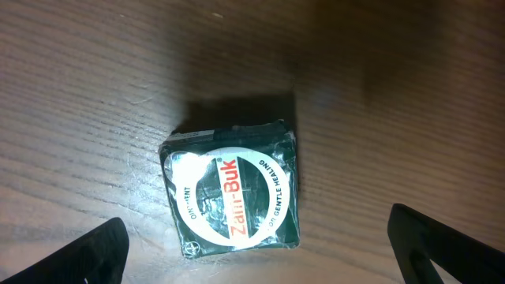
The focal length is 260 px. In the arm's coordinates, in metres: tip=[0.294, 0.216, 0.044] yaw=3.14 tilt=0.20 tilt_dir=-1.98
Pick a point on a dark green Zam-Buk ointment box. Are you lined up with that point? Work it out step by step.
Dark green Zam-Buk ointment box: pixel (229, 166)
Where the gripper would land: (245, 200)
Offset right in the picture ≈ -0.007 m
Offset up in the picture ≈ 0.017 m
Picture right, in the arm's axes = (cos(yaw), sin(yaw)) = (cos(3.14), sin(3.14)) = (-1.000, 0.002)
Picture up, in the arm's axes = (-sin(yaw), cos(yaw)) = (-0.002, -1.000)
Move = offset right × picture right + offset up × picture up = -0.007 × (-1.000, 0.002) + 0.017 × (-0.002, -1.000) = (0.007, -0.017) m
New position = tip + move = (0.294, 0.216) + (0.007, -0.017) = (0.301, 0.199) m
Distance to move = √(0.007² + (-0.017)²) = 0.018 m
Lined up (within 0.02 m)? 0.018 < 0.02, so yes
